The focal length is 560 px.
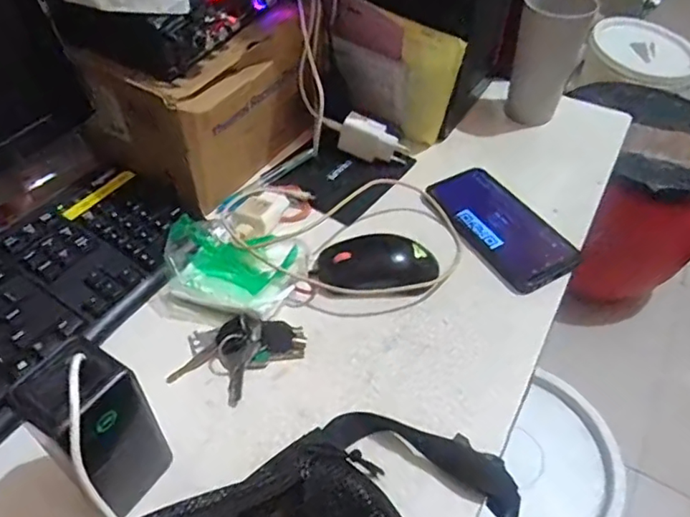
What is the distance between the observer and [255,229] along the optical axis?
0.552 meters

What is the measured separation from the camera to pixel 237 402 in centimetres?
45.0

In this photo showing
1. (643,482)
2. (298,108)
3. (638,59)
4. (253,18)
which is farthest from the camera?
(638,59)

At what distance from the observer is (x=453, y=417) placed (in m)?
0.444

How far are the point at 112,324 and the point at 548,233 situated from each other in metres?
0.420

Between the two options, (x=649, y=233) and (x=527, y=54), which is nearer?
(x=527, y=54)

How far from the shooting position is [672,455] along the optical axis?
1496mm

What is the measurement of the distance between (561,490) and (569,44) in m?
0.589

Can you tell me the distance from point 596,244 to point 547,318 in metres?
0.877

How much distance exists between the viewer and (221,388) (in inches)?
18.02

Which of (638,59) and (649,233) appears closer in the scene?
(649,233)

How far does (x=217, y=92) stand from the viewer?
0.515 metres

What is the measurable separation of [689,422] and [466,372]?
1302 millimetres

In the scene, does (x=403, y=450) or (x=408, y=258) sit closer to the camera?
(x=403, y=450)

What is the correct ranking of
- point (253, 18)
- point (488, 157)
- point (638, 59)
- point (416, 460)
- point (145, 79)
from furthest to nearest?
1. point (638, 59)
2. point (488, 157)
3. point (253, 18)
4. point (145, 79)
5. point (416, 460)

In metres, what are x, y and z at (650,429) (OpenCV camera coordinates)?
(0.821, 0.459, 1.518)

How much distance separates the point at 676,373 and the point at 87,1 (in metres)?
1.555

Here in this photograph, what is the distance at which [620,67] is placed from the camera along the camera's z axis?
161.8cm

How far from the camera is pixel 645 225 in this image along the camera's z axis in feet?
3.898

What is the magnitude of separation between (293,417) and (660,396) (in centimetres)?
137.9

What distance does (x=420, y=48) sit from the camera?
1.894 feet

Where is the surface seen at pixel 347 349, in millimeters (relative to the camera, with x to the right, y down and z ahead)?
(2, 78, 488)

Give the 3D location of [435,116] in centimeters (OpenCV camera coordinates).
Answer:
(10.4, -16.3, 64.5)
